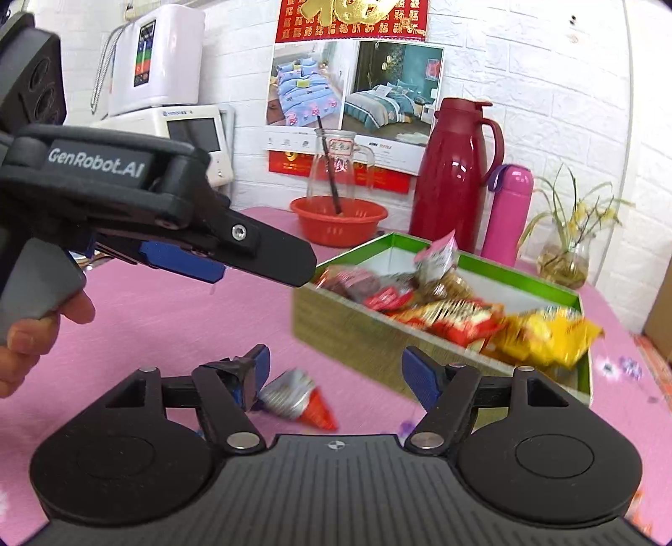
- Tell me the distance from the camera to the spot at (196, 198).
- 6.6cm
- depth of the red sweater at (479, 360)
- I'd need a view that shows the red sweater, and this one doesn't.
- Can you tell how far the spot at (282, 330) is from the camera?
- 32.8cm
- Point to a green-rimmed box.
- (349, 332)
